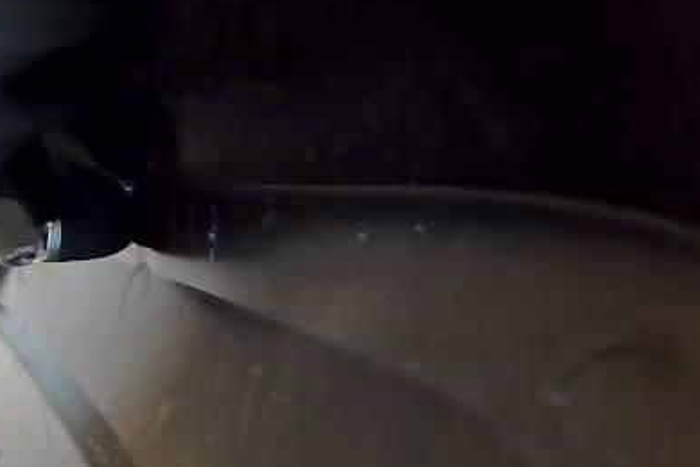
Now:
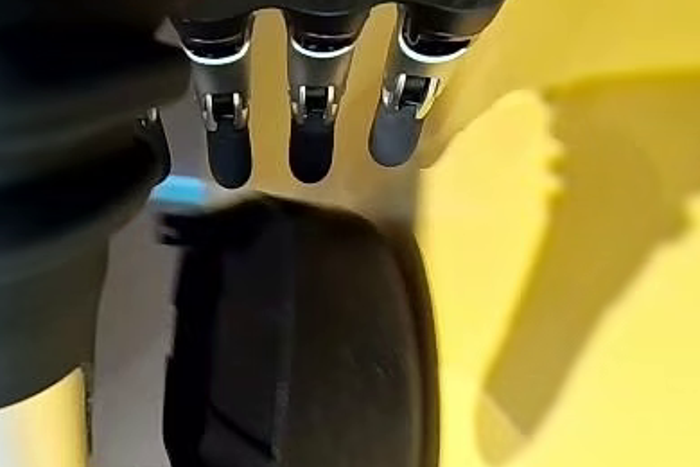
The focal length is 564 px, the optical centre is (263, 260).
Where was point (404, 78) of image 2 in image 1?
moved
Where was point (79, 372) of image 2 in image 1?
on the gripper
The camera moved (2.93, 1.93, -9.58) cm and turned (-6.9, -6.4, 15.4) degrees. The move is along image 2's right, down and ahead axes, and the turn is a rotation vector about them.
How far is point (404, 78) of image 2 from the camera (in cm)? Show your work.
In image 1: it moved, so can't triangulate
Depth by eye ≈ 13.2 cm
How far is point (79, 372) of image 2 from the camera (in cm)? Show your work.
In image 1: it moves with the camera, so can't triangulate
Depth by eye ≈ 8.0 cm
